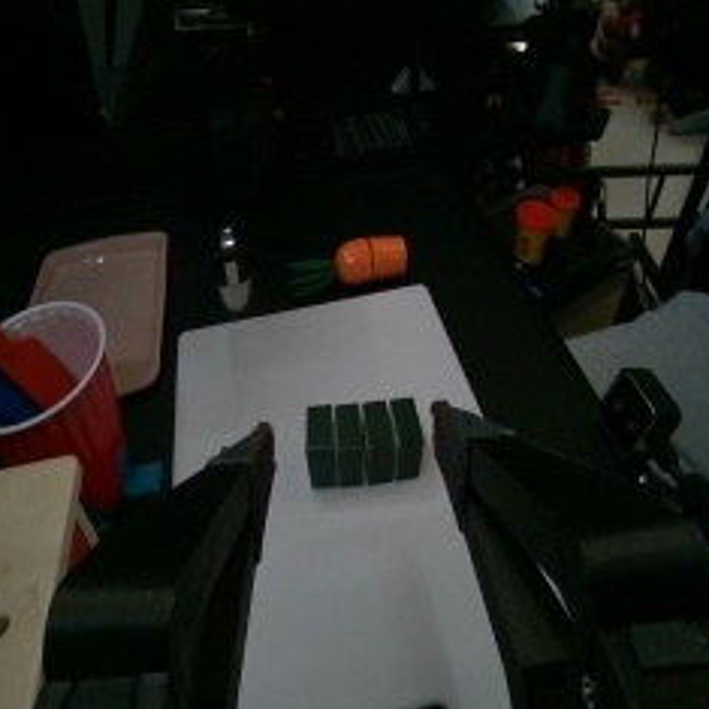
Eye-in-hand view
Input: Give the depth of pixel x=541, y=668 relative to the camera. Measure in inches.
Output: 4.0in
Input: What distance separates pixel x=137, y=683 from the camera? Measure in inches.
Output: 2.7in
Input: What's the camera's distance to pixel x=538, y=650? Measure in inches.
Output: 4.0in
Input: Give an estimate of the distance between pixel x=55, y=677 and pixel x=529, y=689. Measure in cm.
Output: 8.9cm
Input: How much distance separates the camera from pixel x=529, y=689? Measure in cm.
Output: 9.9cm
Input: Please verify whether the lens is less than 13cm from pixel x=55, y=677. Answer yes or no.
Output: yes
